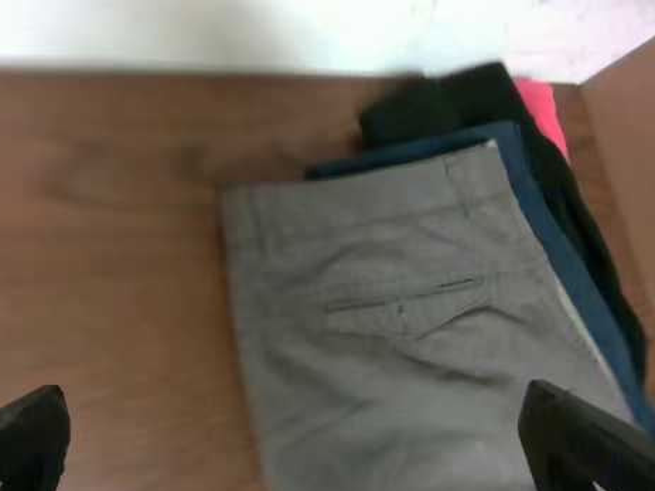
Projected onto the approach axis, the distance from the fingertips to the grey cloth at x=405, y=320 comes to 20.6 cm.
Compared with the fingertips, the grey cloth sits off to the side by 8.1 cm to the right.
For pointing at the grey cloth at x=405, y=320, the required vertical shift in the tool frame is down.
